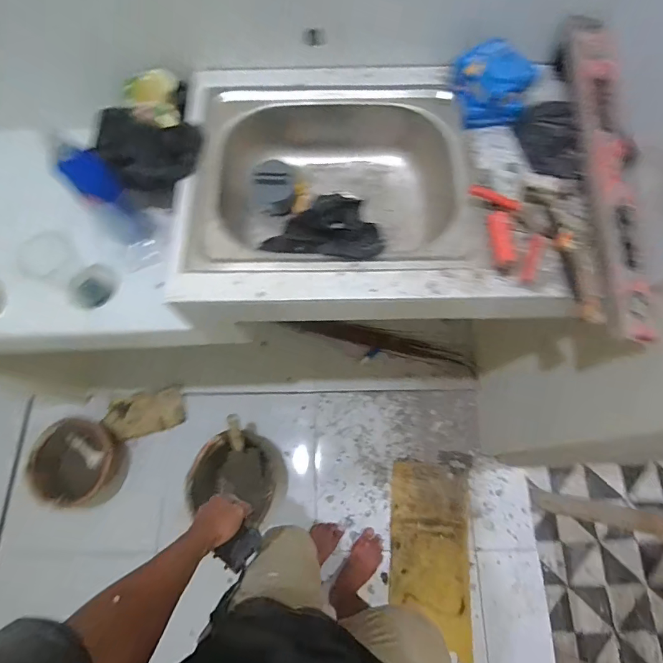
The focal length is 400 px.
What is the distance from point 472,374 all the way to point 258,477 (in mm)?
793

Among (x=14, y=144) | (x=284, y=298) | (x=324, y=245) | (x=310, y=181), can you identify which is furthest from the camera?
(x=14, y=144)

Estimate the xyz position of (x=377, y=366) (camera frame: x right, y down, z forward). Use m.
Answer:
(0.168, 0.127, 1.452)

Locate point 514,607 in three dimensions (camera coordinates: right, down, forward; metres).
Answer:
(0.555, 0.837, 1.222)

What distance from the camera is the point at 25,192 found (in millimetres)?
1025

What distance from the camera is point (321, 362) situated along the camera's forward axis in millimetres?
1450

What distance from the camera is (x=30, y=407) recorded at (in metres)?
1.398

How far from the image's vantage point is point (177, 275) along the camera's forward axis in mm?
669

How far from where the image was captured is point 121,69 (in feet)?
3.326

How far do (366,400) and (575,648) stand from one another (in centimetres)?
99.6

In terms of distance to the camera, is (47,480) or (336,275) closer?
(336,275)

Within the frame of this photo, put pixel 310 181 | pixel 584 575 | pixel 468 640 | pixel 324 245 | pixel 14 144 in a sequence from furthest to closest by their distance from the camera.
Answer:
1. pixel 584 575
2. pixel 468 640
3. pixel 14 144
4. pixel 310 181
5. pixel 324 245

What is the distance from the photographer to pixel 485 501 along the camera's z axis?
1316 mm

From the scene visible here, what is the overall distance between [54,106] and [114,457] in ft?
3.336

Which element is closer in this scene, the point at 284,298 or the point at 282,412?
the point at 284,298

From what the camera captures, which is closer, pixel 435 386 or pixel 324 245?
pixel 324 245

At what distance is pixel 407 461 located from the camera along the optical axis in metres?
1.355

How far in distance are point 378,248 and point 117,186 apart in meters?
0.464

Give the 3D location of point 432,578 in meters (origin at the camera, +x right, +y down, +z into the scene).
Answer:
(0.311, 0.758, 1.235)

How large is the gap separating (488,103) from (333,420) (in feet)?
3.382

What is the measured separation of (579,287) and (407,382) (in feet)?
2.821

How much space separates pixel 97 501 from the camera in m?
1.279

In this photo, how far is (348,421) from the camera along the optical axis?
140.0 centimetres
